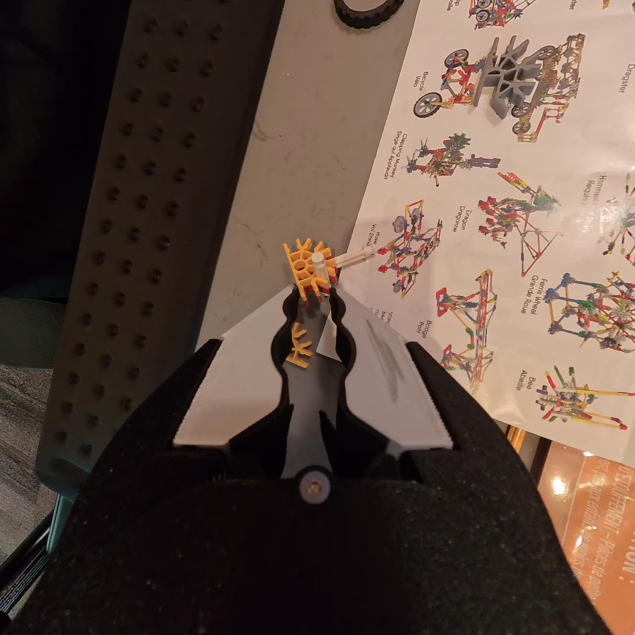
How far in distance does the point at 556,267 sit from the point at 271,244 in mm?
152

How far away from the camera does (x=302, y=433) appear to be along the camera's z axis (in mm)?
164

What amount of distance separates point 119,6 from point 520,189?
28.9cm

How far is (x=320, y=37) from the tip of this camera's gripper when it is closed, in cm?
16.0

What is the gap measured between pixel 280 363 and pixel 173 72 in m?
0.20

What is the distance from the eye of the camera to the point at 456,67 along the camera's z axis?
14.4 cm

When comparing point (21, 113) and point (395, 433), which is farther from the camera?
point (21, 113)

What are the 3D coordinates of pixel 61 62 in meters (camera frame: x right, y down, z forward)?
(-0.164, -0.164, 0.171)

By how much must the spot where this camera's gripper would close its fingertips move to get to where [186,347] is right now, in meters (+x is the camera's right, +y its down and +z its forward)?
(-0.088, 0.035, 0.025)

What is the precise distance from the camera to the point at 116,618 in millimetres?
37

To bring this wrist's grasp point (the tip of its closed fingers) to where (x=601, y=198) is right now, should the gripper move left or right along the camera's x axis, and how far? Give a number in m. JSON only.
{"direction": "right", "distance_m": 0.128}

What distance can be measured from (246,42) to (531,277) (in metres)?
0.21

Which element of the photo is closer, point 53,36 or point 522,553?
point 522,553

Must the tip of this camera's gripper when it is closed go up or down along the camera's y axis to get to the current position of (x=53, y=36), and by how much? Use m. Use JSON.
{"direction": "up", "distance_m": 0.159}

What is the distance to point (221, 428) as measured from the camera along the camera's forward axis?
66mm

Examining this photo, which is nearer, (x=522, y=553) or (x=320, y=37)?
(x=522, y=553)

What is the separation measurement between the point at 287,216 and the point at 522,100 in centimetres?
13.2

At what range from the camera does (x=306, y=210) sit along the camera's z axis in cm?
16.7

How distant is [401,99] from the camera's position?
153 mm

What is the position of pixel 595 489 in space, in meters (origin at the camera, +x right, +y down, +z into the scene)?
(0.122, 0.075, 0.117)

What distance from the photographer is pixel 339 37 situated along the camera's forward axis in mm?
163

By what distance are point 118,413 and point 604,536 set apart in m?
0.26

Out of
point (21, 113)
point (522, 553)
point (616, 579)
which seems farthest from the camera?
point (21, 113)

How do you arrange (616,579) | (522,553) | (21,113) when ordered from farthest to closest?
(21,113) > (616,579) > (522,553)

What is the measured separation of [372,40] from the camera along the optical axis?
157mm

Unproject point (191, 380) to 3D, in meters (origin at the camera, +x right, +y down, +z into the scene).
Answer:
(-0.038, 0.019, 0.080)

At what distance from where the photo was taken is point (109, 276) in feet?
0.58
